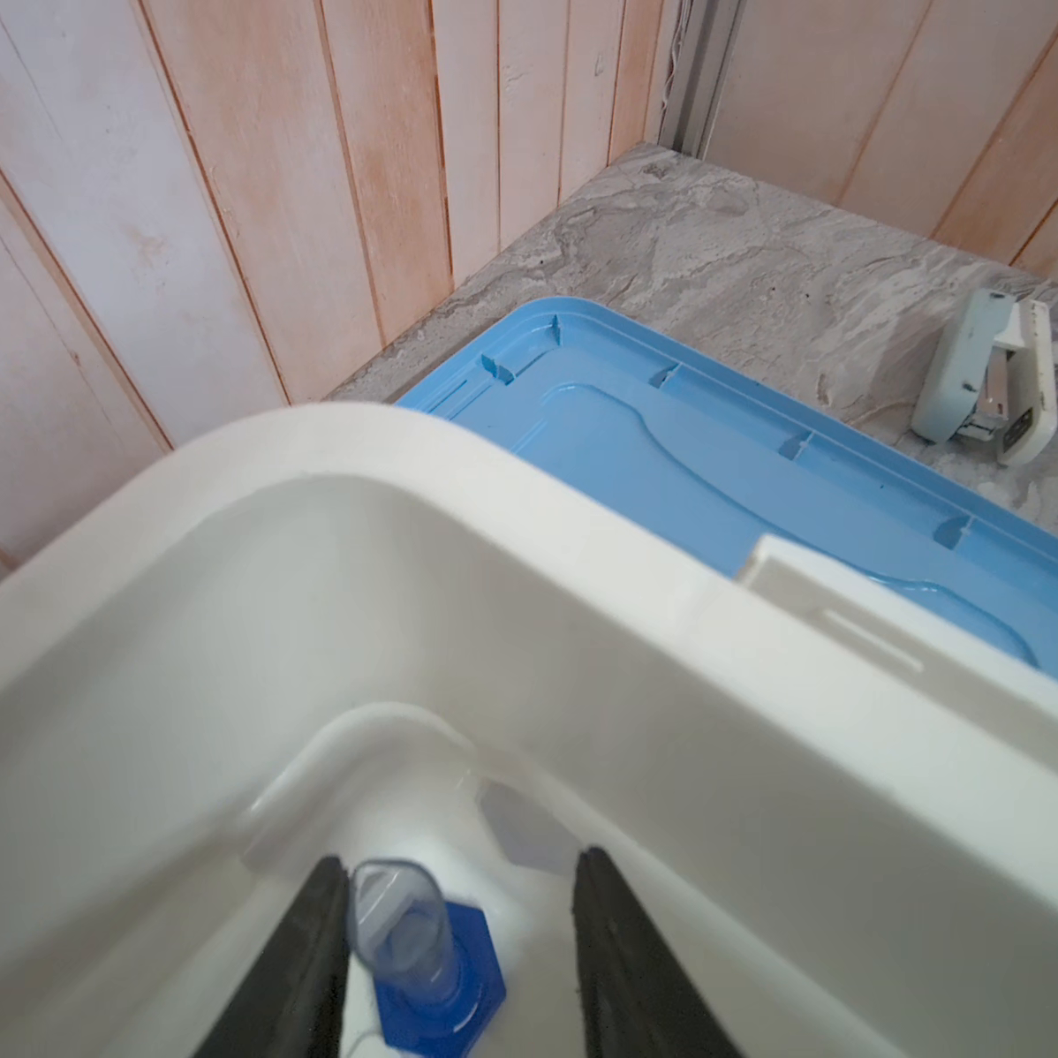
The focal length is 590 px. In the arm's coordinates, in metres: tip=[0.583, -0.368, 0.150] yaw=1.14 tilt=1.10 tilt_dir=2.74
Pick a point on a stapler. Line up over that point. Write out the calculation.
Stapler: at (986, 397)
Where the gripper would land: (475, 950)
Offset right in the picture ≈ 0.260 m
Offset up in the picture ≈ 0.211 m
Picture right, in the arm's axes = (cos(yaw), sin(yaw)) = (cos(1.14), sin(1.14)) = (0.418, 0.909)
Picture up, in the arm's axes = (-sin(yaw), cos(yaw)) = (-0.909, 0.418)
Move = offset right × picture right + offset up × picture up = 0.260 × (0.418, 0.909) + 0.211 × (-0.909, 0.418) = (-0.083, 0.325) m
Target = tip + move = (0.583, -0.368) + (-0.083, 0.325) = (0.500, -0.043) m
Length of the move = √((-0.083)² + 0.325²) = 0.335 m
Lined up to begin with (within 0.02 m)? 0.335 ≥ 0.02, so no
